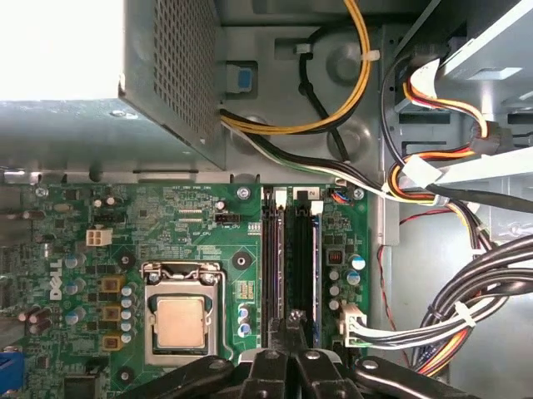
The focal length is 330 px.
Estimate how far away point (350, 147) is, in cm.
22.0
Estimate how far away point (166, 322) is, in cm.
20.5
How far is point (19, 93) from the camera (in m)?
0.07
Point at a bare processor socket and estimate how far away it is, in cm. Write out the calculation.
Pixel: (179, 319)
Endpoints: (180, 297), (180, 348)
Size in the image = 348 − 297 = 51 px
Physical size ≈ 3.2 cm
Depth = focal length × physical size / size in the image = 330 × 3.2 / 51 = 20.7 cm
